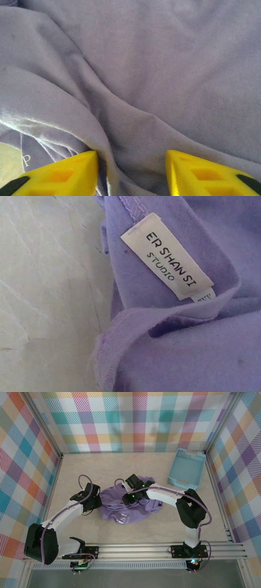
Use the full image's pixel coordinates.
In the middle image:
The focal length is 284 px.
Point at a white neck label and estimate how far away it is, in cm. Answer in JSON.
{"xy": [167, 256], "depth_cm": 12.5}
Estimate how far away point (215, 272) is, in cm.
12.7
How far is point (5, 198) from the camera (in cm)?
15.2
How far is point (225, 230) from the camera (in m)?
0.145
